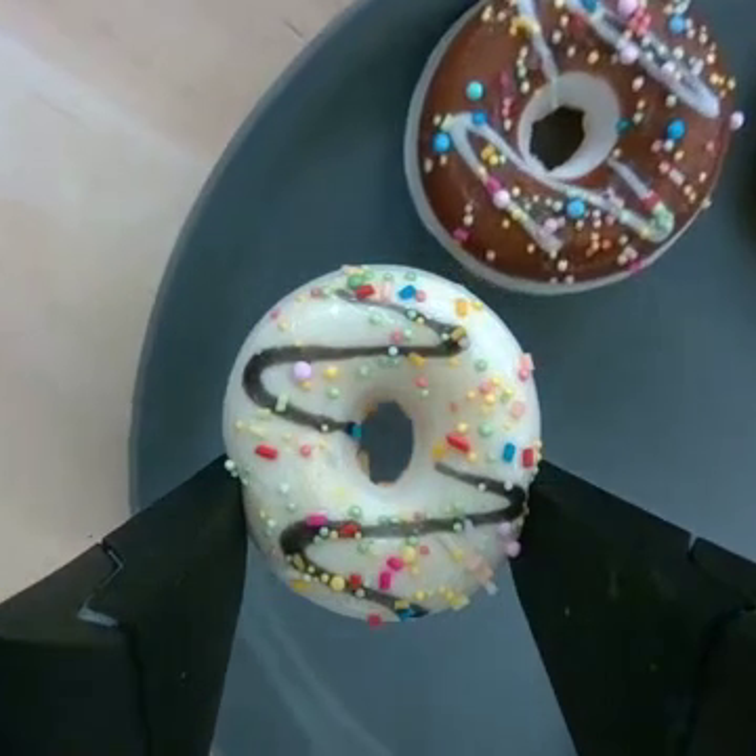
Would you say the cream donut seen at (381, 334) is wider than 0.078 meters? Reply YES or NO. NO
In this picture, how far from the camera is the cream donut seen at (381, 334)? ~94 millimeters
